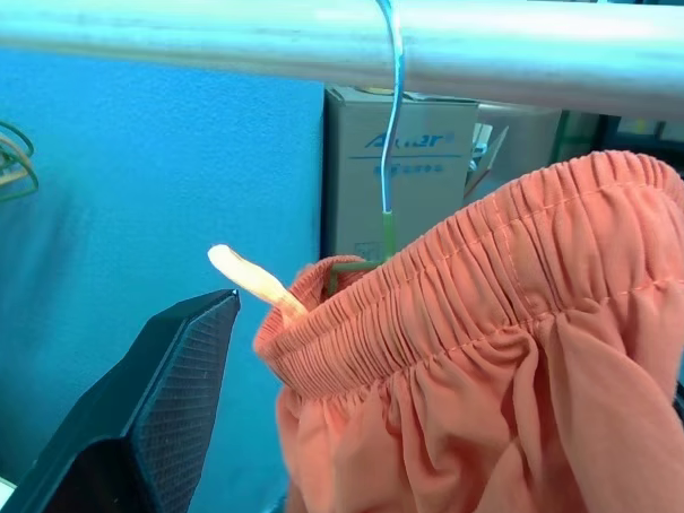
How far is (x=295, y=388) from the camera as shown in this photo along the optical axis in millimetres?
129

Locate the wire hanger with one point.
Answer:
[386,181]

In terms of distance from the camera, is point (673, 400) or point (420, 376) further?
point (420, 376)

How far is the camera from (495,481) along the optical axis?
0.261 feet

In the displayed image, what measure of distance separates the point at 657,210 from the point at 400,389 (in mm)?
62

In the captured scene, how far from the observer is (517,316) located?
0.279 ft

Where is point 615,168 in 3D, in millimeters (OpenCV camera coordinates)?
(47, -15, 77)

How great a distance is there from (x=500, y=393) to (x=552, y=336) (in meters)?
0.016

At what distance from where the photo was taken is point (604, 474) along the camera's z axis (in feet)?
0.221

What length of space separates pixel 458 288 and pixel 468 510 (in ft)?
0.144

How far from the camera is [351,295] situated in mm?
117

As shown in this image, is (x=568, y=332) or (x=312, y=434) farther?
(x=312, y=434)

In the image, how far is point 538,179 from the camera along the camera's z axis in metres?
0.083

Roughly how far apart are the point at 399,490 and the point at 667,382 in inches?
2.25

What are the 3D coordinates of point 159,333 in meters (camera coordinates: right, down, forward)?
(-0.032, 0.014, 0.079)

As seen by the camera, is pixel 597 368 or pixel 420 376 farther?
pixel 420 376

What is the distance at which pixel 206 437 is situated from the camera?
3.39 inches

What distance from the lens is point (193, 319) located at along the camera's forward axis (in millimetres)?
82
